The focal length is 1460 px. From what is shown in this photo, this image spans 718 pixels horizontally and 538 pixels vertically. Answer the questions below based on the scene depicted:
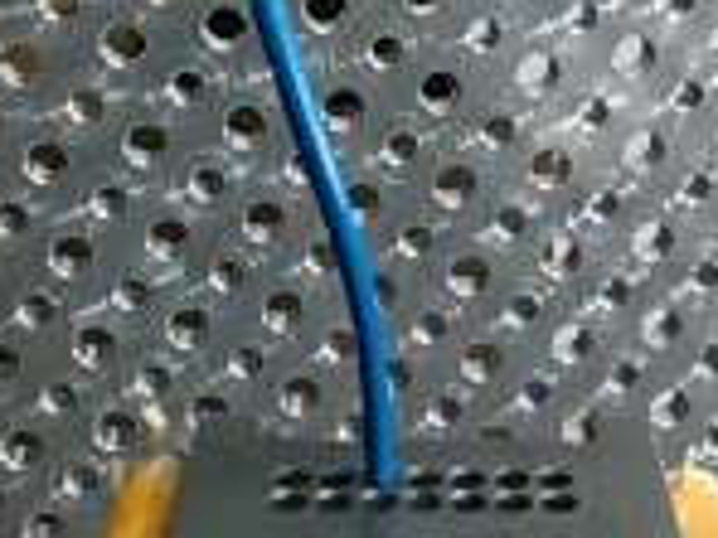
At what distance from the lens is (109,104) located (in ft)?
0.948

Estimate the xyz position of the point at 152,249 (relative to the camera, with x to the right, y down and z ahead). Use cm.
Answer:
(-4.2, -0.4, 30.0)

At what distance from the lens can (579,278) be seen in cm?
31.0

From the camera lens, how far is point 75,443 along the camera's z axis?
1.025 ft

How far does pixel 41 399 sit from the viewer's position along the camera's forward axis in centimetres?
30.9

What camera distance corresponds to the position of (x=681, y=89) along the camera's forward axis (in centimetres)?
30.3

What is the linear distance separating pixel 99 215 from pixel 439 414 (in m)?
0.085

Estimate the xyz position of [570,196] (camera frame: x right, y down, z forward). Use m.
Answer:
(0.044, -0.015, 0.304)

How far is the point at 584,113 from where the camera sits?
0.993ft

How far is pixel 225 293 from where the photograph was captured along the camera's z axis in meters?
0.304

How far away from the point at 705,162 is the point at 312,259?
0.085 meters

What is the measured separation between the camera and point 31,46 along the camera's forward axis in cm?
28.5

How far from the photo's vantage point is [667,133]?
0.301 m

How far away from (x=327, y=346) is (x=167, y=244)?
0.132 feet

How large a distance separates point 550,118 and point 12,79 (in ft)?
0.351

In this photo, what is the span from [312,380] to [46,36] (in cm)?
9.0

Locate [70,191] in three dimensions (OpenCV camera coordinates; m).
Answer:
(-0.058, -0.015, 0.294)
